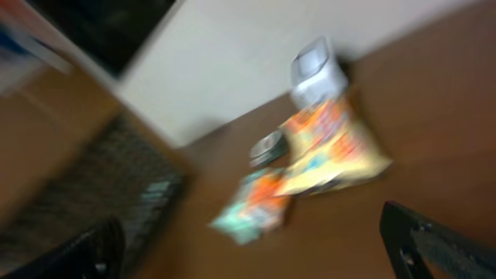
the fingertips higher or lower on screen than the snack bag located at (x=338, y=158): lower
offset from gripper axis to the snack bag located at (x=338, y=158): 108 millimeters to the right, 74 millimeters down
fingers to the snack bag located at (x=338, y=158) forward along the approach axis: 189 millimeters
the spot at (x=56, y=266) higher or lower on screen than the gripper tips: lower
